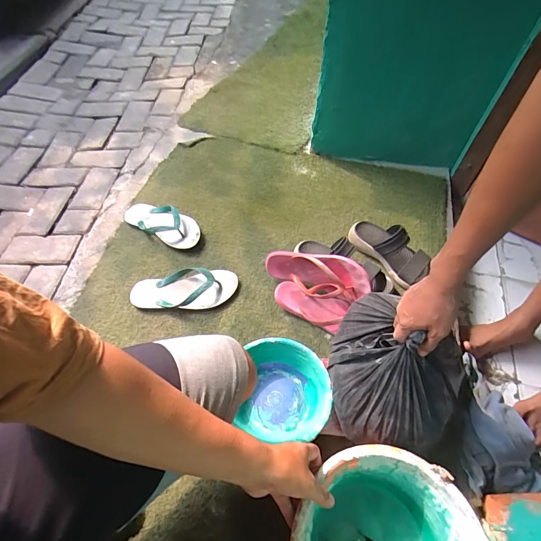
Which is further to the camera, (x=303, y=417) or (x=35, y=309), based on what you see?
(x=303, y=417)

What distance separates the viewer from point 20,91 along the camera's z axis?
5.454 ft

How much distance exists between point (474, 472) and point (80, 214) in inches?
47.07

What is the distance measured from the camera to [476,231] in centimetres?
35.7

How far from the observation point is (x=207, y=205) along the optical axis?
100.9 centimetres

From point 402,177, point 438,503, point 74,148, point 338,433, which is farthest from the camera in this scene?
point 74,148

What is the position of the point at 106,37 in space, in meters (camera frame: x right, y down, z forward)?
(-1.071, -1.519, 2.183)

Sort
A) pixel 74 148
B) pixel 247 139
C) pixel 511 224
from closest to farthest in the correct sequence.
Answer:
1. pixel 511 224
2. pixel 247 139
3. pixel 74 148

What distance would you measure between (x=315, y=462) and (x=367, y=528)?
0.590 ft

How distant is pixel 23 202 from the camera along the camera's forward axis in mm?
1142

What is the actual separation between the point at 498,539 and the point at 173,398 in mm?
585

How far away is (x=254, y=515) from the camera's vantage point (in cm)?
54.8

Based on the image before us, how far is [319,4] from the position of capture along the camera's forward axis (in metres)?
2.131

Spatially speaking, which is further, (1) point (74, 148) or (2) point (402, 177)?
(1) point (74, 148)

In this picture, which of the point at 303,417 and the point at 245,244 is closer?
the point at 303,417

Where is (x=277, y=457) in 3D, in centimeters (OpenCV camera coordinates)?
(0.8, 22.0, 39.2)

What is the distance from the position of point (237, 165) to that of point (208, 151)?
0.139 metres

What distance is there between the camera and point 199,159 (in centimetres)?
115.6

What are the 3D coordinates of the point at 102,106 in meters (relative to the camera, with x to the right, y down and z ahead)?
(-0.775, -0.753, 1.538)

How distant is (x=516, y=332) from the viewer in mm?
771

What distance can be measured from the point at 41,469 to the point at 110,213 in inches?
33.58

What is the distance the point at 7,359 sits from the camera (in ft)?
0.788

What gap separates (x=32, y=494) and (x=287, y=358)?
0.449 meters
